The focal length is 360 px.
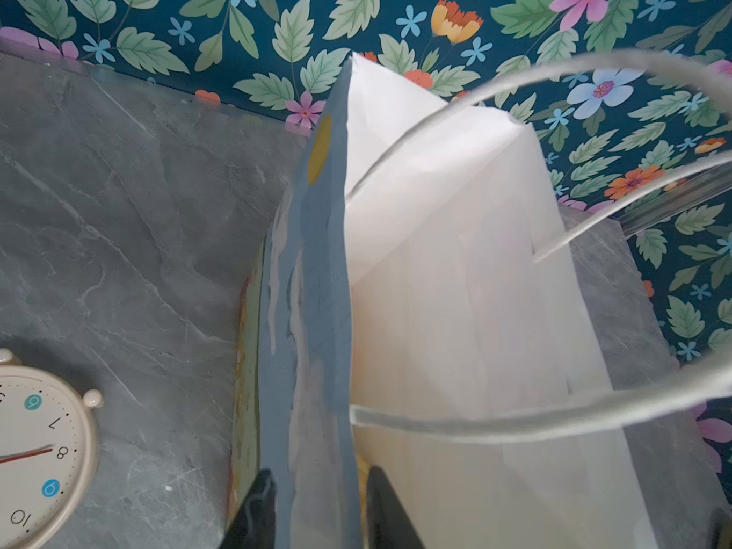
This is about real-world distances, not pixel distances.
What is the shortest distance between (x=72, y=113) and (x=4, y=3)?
0.402ft

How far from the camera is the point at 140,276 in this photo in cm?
32.6

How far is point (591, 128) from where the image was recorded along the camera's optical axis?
601 mm

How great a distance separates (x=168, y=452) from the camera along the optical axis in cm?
28.6

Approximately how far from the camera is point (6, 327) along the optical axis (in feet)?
0.86

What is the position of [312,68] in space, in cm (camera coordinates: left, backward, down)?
(7.0, -44.9, -24.0)

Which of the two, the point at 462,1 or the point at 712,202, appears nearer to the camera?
the point at 462,1

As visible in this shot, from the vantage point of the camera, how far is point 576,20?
452 millimetres

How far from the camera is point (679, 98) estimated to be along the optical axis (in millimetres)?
574

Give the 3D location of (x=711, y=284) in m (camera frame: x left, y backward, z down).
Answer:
(-0.610, -0.723, 0.018)

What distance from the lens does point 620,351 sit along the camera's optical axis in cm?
63.6

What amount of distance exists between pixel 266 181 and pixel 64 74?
9.55 inches

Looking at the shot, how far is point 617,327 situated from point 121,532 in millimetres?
734

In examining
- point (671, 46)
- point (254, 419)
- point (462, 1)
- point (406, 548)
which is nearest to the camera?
point (406, 548)

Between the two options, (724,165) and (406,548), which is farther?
(724,165)

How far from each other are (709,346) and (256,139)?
33.01 inches

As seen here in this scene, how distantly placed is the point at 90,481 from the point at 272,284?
0.685 ft

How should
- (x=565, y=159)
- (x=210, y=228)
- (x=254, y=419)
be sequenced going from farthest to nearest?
(x=565, y=159) > (x=210, y=228) > (x=254, y=419)

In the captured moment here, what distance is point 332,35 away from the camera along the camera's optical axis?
0.42m

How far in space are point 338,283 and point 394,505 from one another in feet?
0.20

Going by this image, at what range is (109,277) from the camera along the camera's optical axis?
1.028 ft

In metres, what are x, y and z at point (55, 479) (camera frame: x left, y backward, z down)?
(0.219, -0.225, 0.135)

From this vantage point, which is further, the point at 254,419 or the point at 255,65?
the point at 255,65
